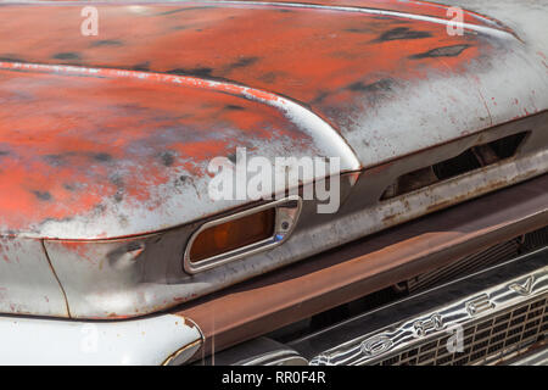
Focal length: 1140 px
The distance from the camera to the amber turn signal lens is 1.69 meters.
